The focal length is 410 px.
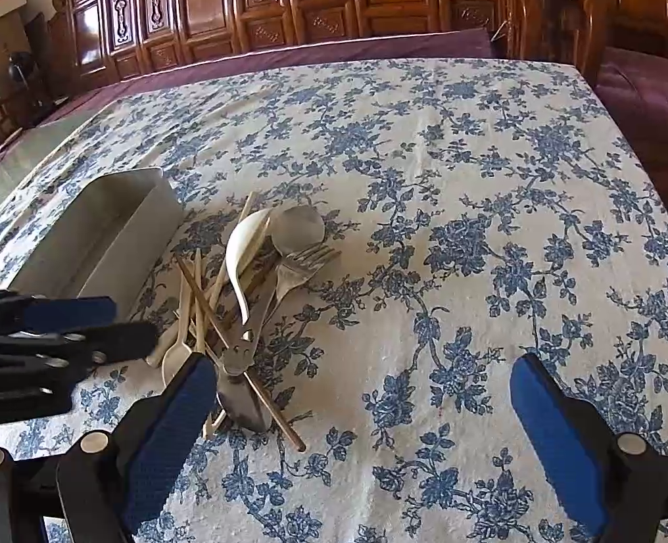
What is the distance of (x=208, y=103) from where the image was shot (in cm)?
62.8

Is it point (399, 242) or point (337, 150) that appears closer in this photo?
point (399, 242)

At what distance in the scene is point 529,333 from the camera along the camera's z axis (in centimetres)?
23.8

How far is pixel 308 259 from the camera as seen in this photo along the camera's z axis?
308 mm

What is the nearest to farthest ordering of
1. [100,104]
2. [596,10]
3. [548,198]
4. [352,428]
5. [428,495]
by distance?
[428,495]
[352,428]
[548,198]
[596,10]
[100,104]

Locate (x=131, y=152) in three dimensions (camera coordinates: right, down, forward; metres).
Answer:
(-0.320, -0.181, 0.558)

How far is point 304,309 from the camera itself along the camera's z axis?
0.937 ft

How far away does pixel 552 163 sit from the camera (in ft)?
1.17

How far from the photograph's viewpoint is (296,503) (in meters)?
0.19

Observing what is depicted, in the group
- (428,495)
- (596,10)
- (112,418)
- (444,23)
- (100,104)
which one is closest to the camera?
(428,495)

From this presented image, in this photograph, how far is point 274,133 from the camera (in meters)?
0.49

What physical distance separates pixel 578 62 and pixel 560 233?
59.1 centimetres

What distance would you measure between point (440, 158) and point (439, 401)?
0.848ft

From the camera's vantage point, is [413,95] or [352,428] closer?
[352,428]

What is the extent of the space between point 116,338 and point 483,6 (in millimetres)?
1297

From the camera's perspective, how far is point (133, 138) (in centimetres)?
60.2

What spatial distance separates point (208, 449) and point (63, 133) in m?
0.90

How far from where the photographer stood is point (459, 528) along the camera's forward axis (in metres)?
0.17

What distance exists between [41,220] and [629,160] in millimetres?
768

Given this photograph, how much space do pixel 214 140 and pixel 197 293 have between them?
301mm

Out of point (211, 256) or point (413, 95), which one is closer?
point (211, 256)

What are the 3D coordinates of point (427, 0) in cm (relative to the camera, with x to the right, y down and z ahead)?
(27.6, -83.7, 102.8)

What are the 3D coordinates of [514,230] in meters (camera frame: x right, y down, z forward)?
(0.145, -0.032, 0.302)
